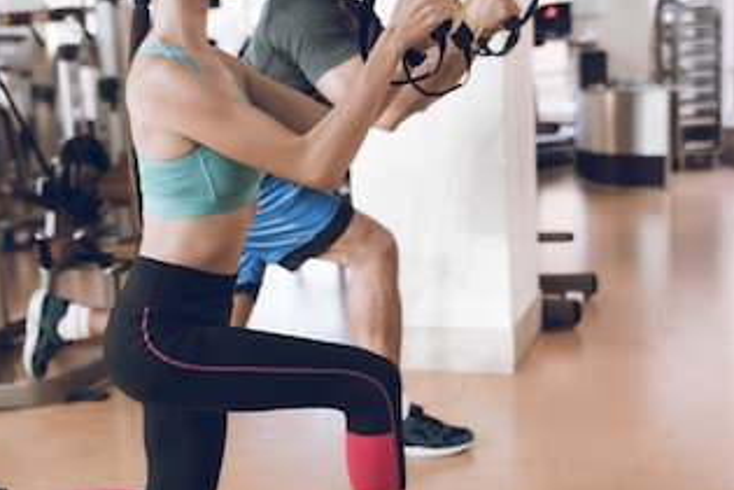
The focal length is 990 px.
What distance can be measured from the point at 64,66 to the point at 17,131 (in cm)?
73

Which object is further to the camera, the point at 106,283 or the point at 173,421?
the point at 106,283

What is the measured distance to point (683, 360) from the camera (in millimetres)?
3604

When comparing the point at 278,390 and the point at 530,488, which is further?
the point at 530,488

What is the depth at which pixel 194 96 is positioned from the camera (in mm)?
1581

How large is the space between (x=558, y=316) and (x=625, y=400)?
34.0 inches

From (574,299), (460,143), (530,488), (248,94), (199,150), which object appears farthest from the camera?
(574,299)

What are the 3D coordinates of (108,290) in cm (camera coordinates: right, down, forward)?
(-99, 17, 376)

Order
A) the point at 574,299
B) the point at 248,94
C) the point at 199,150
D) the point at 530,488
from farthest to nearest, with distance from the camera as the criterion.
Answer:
the point at 574,299 → the point at 530,488 → the point at 248,94 → the point at 199,150

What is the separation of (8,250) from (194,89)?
576 centimetres

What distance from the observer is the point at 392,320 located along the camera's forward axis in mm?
2729

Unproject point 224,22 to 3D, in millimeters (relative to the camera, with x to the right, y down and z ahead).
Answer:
(-1755, -2739, 12153)

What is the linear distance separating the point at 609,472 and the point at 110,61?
3.14 metres

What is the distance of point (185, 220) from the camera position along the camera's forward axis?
1689 millimetres

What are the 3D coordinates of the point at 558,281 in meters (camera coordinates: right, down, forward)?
(0.84, 0.16, 4.40)

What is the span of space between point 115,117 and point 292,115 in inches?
130

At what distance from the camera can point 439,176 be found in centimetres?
357

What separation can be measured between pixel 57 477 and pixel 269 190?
1054 mm

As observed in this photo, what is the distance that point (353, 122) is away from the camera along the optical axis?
62.1 inches

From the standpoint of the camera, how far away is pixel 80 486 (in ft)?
9.06

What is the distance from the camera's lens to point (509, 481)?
263 centimetres

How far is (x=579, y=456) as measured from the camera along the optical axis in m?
2.78

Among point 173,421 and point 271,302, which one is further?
point 271,302
